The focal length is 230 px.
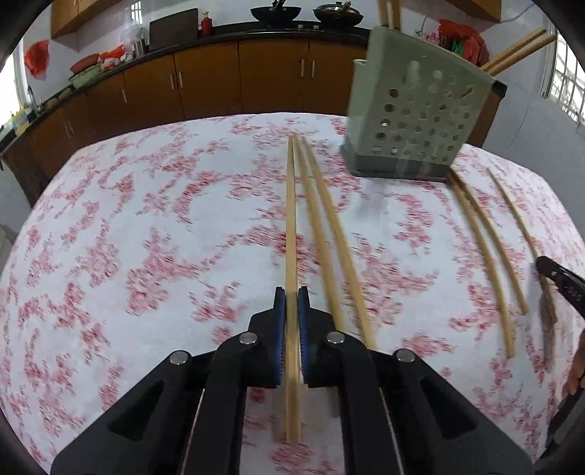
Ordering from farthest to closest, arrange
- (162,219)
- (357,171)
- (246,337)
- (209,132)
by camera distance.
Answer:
(209,132) → (357,171) → (162,219) → (246,337)

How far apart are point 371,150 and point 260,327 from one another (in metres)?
0.173

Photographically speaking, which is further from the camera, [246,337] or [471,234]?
[471,234]

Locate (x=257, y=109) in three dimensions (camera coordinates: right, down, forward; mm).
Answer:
(-200, -751, 1167)

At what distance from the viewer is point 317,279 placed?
5.37 inches

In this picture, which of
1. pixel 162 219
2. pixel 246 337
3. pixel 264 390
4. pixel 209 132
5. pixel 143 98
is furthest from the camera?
pixel 143 98

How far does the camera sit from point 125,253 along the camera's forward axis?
0.140 m

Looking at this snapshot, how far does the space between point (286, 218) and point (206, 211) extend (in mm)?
63

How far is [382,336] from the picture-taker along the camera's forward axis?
0.113 metres

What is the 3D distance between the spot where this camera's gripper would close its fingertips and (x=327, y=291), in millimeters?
22

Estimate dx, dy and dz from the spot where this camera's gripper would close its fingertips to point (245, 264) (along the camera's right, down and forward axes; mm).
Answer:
(-29, -18, 11)

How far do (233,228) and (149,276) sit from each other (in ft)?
0.232

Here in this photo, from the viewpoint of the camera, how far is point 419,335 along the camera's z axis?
112mm

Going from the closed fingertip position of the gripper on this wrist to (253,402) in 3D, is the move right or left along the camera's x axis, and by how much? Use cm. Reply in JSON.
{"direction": "left", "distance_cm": 1.9}

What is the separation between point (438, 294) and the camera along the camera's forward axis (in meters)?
0.129

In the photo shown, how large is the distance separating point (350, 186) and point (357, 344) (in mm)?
151

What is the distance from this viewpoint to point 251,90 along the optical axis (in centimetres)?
106.2

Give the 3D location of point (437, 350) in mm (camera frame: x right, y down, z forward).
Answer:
(90, 70, 105)

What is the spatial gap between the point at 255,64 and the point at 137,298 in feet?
4.167

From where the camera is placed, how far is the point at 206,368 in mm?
61

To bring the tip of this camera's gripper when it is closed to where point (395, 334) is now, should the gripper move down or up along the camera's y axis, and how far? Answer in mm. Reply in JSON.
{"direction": "down", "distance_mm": 22}

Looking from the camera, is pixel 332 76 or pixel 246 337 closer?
pixel 246 337

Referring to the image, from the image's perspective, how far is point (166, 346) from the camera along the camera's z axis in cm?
10.4

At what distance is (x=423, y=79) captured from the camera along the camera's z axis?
0.120 metres

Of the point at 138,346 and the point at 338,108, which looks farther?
the point at 338,108

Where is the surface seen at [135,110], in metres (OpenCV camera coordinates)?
(-1.005, -0.813, 1.016)

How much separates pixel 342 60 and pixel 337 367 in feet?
4.439
